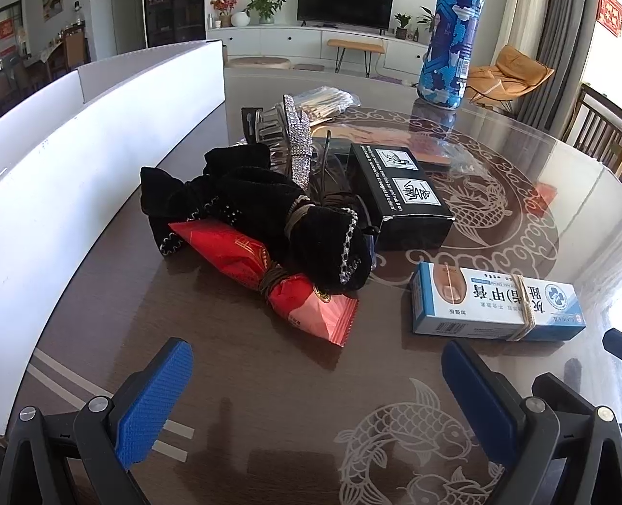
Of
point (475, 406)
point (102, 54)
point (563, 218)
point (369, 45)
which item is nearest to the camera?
point (475, 406)

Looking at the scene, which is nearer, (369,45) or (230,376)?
(230,376)

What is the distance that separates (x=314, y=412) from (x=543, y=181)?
0.43 metres

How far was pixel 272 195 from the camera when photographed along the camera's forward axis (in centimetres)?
17.1

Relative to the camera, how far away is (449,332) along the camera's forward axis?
6.31 inches

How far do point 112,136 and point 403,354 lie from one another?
0.885 ft

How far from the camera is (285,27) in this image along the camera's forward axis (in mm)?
2202

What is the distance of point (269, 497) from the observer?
10.4cm

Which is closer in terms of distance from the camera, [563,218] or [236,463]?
[236,463]

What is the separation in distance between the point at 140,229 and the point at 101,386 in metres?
0.13

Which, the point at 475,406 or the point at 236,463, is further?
the point at 236,463

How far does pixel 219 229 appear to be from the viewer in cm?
17.7

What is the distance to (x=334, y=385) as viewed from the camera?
0.15 metres

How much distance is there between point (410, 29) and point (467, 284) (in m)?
3.00

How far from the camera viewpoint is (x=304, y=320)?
149 millimetres

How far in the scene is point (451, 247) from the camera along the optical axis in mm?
220

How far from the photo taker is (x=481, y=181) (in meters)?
0.30

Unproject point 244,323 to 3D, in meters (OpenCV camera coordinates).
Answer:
(-0.039, 0.041, 0.167)

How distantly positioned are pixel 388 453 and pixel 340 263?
0.332 ft

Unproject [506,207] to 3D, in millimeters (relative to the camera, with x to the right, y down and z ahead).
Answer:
(211, -50, 268)

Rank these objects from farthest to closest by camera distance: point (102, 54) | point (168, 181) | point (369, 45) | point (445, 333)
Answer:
point (102, 54)
point (369, 45)
point (168, 181)
point (445, 333)

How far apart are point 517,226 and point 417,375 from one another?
0.20 m

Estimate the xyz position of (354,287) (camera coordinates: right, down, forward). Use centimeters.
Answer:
(2.5, 2.0, 16.6)
